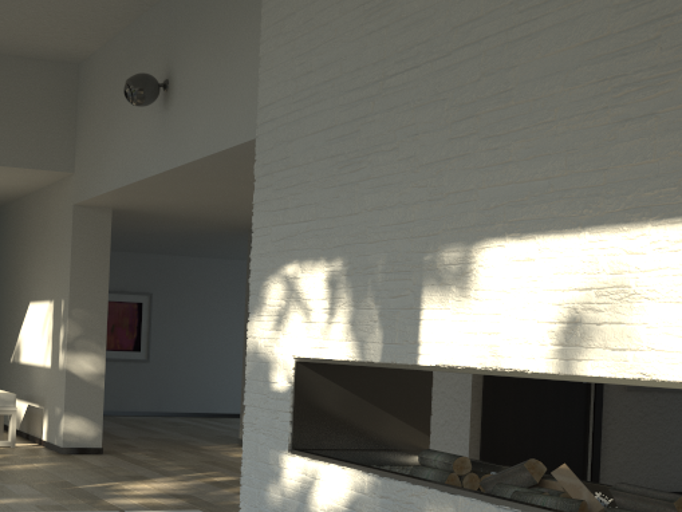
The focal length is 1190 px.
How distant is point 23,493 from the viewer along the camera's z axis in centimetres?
666

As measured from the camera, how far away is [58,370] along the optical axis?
365 inches

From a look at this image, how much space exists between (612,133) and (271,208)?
7.38 feet

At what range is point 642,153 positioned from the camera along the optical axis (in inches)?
127

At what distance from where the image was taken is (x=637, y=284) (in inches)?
126

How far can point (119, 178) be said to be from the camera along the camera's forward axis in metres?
8.05

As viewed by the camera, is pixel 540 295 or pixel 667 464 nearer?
pixel 540 295

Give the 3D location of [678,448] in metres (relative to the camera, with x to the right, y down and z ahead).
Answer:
(2.27, 1.31, 8.27)

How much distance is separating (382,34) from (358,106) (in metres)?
0.29

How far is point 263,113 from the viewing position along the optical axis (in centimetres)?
549

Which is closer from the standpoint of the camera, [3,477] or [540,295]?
[540,295]

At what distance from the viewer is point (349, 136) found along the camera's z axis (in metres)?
4.73

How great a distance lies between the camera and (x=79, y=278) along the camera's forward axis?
30.0ft

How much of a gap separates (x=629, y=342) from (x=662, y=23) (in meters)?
0.82

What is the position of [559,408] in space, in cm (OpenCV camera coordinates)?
(141, 99, 787)

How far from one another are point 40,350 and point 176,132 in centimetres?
354

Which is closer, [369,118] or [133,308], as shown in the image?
[369,118]

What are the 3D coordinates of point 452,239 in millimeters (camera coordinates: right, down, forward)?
(363, -52, 4006)

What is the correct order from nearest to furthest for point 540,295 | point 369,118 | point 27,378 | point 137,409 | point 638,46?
point 638,46
point 540,295
point 369,118
point 27,378
point 137,409

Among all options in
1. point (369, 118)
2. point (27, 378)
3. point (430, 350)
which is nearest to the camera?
point (430, 350)

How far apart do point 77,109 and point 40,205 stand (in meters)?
1.30

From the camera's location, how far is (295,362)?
5.02 meters

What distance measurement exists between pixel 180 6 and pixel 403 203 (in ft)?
11.0
